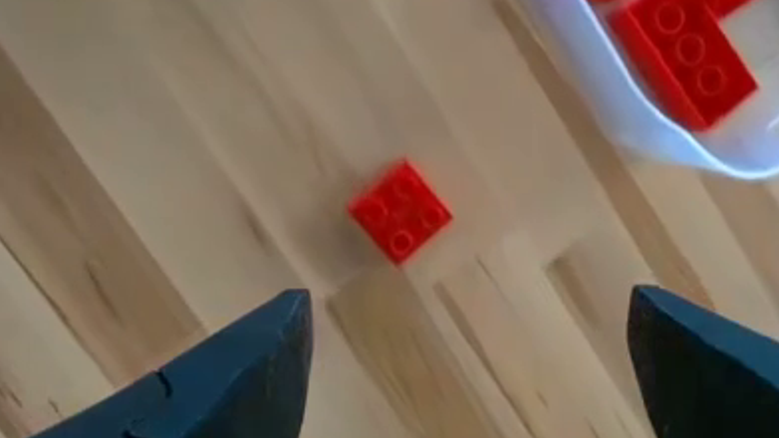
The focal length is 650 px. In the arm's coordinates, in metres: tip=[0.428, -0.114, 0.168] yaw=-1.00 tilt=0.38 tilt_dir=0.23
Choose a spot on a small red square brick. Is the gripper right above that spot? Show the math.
Small red square brick: at (403, 216)
Spot straight below the gripper: (392, 248)
Offset right in the image ~ 0.004 m
Offset up in the image ~ 0.014 m
Image right, in the arm's axes = (cos(yaw), sin(yaw)) = (cos(-1.00), sin(-1.00)) = (0.540, -0.841)
Image up, in the arm's axes = (-sin(yaw), cos(yaw)) = (0.841, 0.540)
Move = offset right * image right + offset up * image up = 0.004 * (0.540, -0.841) + 0.014 * (0.841, 0.540) = (0.014, 0.004) m
Goal = tip + move = (0.428, -0.114) + (0.014, 0.004) = (0.442, -0.110) m
Length of the move = sqrt(0.014**2 + 0.004**2) = 0.015 m
Lined up (within 0.02 m)? 0.015 < 0.02, so yes
